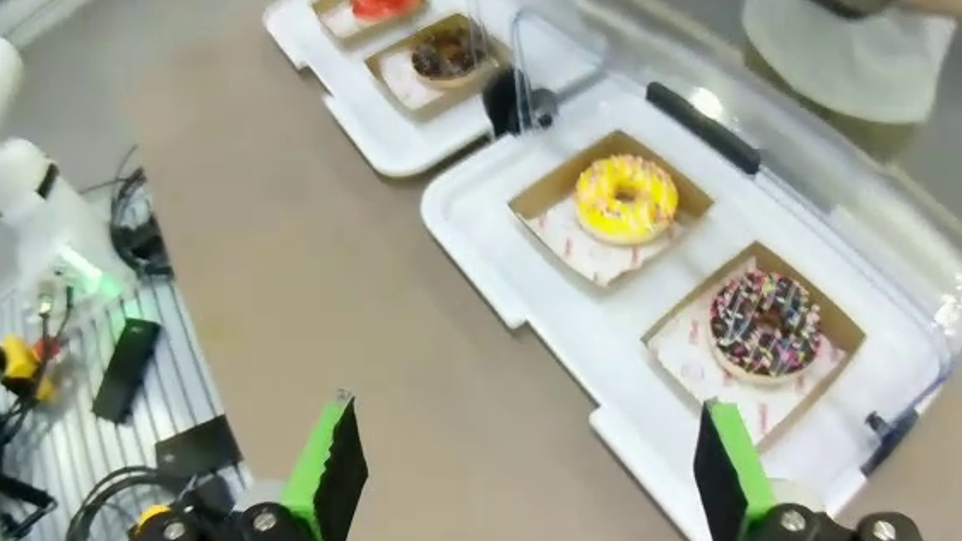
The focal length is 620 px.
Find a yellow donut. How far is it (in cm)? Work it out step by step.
Location: (625, 197)
Opposite edges: (576, 200), (676, 200)
Apparent span = 676 - 576 = 100 px
Actual span ~ 9.1 cm
Distance = focal length * actual span / apparent span = 620 * 9.1 / 100 = 56.4 cm
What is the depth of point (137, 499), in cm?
61.2
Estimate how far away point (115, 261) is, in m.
0.82
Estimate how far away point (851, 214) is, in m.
0.32
